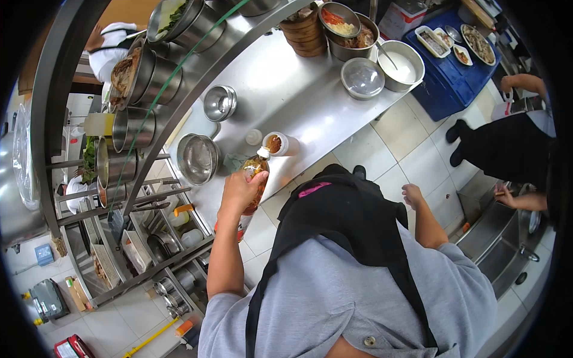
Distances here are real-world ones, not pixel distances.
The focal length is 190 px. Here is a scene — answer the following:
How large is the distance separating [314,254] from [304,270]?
1.26 inches

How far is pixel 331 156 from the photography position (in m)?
1.411

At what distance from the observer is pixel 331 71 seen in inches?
23.96

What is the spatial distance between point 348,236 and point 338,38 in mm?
619

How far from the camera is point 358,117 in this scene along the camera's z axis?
61.1 cm

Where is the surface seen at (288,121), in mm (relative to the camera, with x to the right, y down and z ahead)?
(8, -222, 684)

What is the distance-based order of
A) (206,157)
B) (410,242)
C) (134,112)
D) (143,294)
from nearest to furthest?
(410,242) < (134,112) < (206,157) < (143,294)

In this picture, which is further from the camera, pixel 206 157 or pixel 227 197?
pixel 206 157

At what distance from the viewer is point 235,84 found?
72.1 cm

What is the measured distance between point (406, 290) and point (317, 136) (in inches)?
22.82

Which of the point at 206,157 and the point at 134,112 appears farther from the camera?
the point at 206,157

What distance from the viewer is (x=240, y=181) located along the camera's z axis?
1.452 feet

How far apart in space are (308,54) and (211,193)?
74.2 cm

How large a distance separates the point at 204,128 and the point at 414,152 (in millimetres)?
1489

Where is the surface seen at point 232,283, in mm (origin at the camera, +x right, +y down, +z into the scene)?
(-132, 258, 390)

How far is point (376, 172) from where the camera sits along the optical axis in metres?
1.326

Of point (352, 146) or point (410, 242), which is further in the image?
point (352, 146)

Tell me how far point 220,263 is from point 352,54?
798 mm

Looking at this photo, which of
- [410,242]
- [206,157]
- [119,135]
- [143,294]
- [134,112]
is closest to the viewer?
[410,242]

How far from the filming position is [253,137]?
694 mm

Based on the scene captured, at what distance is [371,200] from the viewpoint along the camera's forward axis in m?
0.353

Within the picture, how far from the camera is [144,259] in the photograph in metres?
0.928

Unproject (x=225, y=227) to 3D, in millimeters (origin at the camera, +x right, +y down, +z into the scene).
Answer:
(-141, 112, 403)
